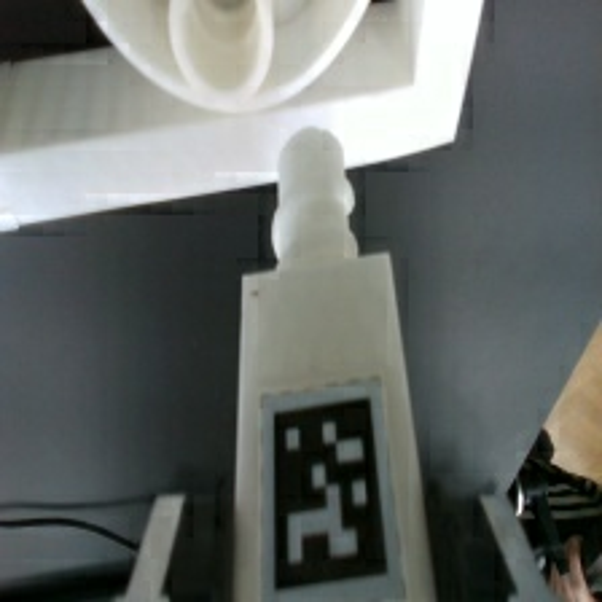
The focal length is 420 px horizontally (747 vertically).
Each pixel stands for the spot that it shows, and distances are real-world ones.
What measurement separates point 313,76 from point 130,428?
0.228 m

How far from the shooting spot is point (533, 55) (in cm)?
19.3

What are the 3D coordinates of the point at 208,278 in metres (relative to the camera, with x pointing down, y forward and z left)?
(-0.006, 0.240, 0.055)

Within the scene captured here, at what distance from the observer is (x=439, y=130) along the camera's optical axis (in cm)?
16.5

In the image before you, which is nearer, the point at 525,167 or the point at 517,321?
the point at 525,167

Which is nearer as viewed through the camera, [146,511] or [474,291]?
[474,291]

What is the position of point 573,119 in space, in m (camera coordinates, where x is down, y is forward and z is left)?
(-0.050, 0.214, -0.135)

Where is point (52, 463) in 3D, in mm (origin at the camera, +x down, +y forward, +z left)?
(71, 321, 190)

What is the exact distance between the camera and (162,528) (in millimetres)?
74

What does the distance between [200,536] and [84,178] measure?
0.112m

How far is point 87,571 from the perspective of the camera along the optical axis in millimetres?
432

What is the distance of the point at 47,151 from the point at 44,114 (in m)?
0.011

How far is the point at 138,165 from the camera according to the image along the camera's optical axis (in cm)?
15.6

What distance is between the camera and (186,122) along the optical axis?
15.1 cm

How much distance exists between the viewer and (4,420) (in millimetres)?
286

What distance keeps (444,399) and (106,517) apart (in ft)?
0.976

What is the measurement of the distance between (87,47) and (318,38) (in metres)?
0.093

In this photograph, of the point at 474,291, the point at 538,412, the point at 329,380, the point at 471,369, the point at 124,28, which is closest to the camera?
the point at 329,380

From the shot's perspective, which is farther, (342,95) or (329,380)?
(342,95)

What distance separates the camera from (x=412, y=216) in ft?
0.768

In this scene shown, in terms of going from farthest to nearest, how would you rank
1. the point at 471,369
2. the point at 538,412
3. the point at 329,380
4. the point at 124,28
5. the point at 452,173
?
the point at 538,412
the point at 471,369
the point at 452,173
the point at 124,28
the point at 329,380

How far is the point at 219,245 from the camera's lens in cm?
22.8

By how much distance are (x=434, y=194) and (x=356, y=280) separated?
155mm
